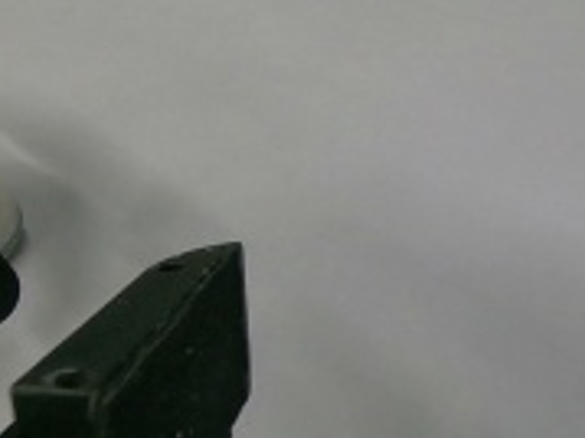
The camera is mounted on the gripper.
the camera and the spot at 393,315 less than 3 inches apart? No
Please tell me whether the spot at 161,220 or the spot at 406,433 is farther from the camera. The spot at 161,220
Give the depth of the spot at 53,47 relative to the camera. 11.8 inches
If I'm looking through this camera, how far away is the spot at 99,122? 9.8 inches
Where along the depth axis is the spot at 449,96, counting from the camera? 8.4 inches
